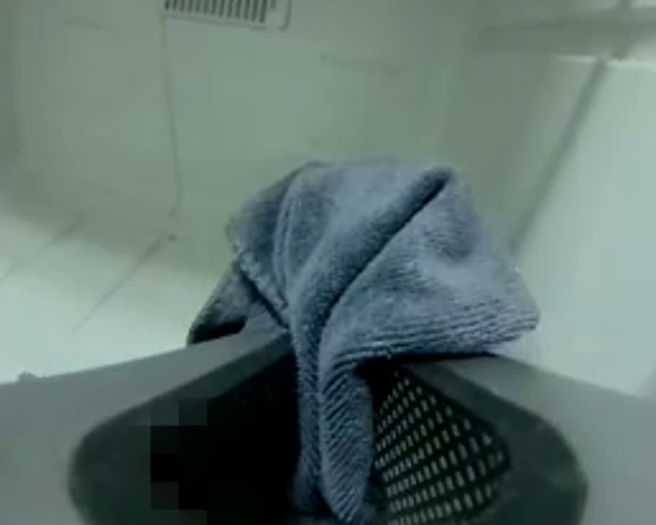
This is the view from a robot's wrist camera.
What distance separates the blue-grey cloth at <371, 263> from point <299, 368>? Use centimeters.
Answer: roughly 3.5 centimeters
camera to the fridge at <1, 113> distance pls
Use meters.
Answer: roughly 0.247 meters
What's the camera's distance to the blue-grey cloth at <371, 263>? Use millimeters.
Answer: roughly 101 millimeters
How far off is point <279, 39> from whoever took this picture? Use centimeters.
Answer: roughly 22.3 centimeters
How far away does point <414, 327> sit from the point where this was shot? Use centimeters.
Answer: roughly 9.5 centimeters
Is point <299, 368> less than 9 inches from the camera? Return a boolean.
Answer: true
